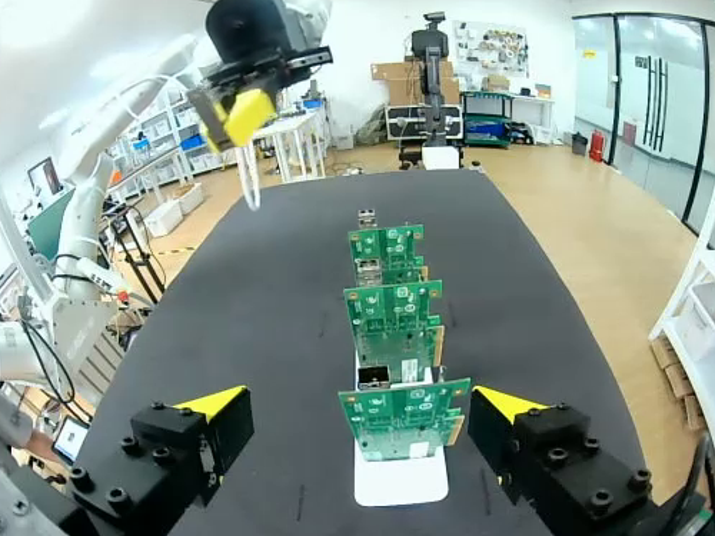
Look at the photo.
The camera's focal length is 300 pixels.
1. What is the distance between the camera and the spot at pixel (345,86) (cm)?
The camera is 332.9 cm from the spot at pixel (345,86).
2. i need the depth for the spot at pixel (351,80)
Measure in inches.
It's roughly 129.3 in from the lens.
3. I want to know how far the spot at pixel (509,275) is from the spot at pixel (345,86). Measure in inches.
It's about 147.7 in.
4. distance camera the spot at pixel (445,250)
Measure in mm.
Somewhere near 467 mm.
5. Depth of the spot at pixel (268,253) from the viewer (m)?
Roughly 0.540 m.
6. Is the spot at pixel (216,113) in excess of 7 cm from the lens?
Yes
